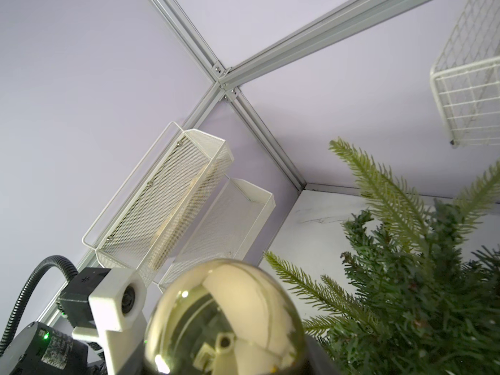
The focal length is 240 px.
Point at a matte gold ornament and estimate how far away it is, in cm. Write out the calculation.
Location: (225, 348)
Opposite edges: (145, 346), (305, 346)
Size in pixels = 305 - 145 = 160 px
Real size ~ 4.7 cm
Distance = focal length * real size / size in pixels = 240 * 4.7 / 160 = 7.0 cm
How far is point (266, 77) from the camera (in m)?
0.540
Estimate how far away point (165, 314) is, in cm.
7.4
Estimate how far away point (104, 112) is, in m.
0.508
